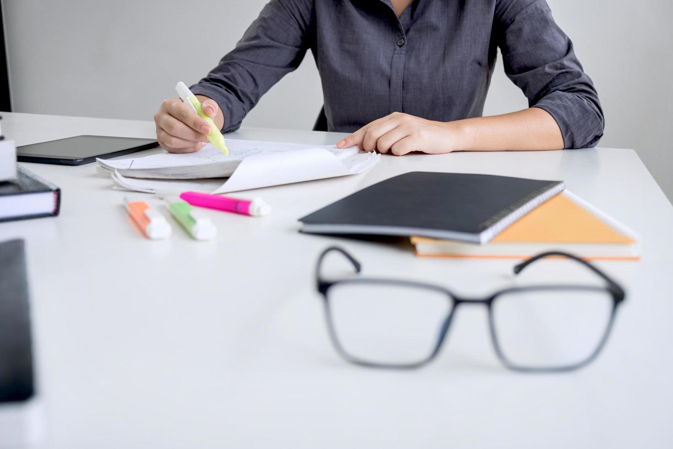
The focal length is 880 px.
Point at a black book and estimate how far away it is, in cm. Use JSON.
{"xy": [435, 206], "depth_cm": 67.7}
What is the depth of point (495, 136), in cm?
107.0
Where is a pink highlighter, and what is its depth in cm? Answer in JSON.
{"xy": [227, 203], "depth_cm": 72.9}
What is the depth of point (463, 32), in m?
1.307
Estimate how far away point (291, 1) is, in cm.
138.5
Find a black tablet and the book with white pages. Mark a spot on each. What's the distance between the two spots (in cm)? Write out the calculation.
Black tablet: at (81, 149), depth ≈ 101.9 cm
Book with white pages: at (236, 167), depth ≈ 80.9 cm
Difference across the image ≈ 20.6 cm
Depth difference = 101.9 − 80.9 = 21.0 cm
Distance = √(difference across the image² + depth difference²) = √(20.6² + 21.0²) = 29.4 cm
